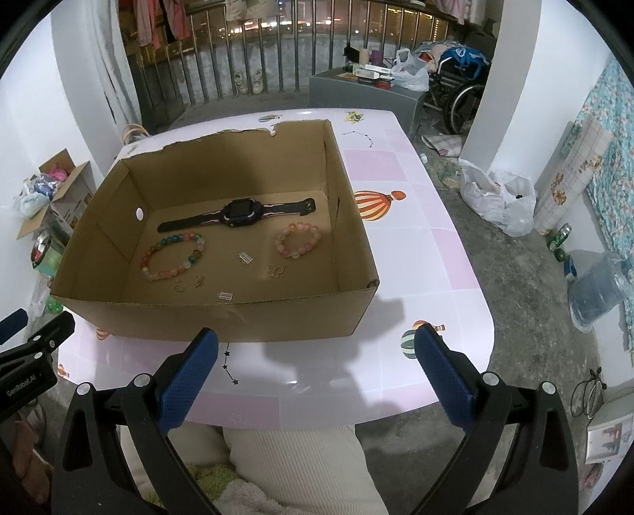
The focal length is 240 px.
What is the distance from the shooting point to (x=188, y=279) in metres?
0.262

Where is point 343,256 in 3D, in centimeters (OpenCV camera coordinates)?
(2.5, -0.5, 21.6)

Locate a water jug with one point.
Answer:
[598, 289]

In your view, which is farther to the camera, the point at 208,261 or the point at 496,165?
the point at 496,165

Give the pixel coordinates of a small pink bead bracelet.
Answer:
[298,240]

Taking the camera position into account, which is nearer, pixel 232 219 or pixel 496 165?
pixel 232 219

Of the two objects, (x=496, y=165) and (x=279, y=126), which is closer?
(x=279, y=126)

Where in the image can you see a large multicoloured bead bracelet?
(173, 256)

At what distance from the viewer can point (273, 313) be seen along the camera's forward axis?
152mm

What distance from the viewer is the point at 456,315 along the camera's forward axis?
23.5 centimetres

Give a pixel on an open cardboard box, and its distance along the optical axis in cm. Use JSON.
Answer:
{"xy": [222, 317], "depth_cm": 15.5}

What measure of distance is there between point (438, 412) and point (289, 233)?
68.0cm

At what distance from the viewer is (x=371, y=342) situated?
225 mm

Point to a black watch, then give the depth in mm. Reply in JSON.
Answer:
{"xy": [238, 212], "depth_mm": 300}

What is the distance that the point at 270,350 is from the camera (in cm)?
22.1

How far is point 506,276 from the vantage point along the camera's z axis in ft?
2.566

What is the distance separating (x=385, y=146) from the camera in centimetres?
40.9

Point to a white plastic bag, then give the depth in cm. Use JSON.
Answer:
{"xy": [499, 198], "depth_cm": 85.2}

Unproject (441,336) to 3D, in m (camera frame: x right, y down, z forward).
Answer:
(0.132, 0.078, 0.223)

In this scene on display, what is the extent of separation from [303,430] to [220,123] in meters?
0.610

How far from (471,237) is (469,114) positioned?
3.281 feet

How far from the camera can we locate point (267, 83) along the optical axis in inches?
67.20

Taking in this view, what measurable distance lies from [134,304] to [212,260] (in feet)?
0.475
